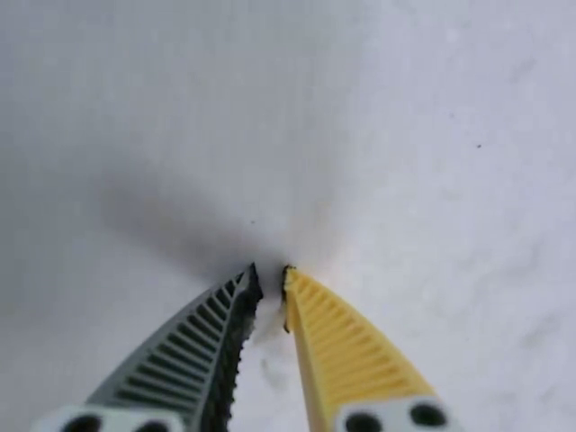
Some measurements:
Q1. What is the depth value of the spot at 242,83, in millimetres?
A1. 115 mm

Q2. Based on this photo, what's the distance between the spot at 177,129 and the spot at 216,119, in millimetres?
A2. 12 mm

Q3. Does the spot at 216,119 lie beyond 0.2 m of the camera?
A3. nope

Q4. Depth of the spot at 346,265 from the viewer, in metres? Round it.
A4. 0.13 m

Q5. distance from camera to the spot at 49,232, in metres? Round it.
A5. 0.13 m

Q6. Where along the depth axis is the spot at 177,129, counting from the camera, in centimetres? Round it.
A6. 12 cm

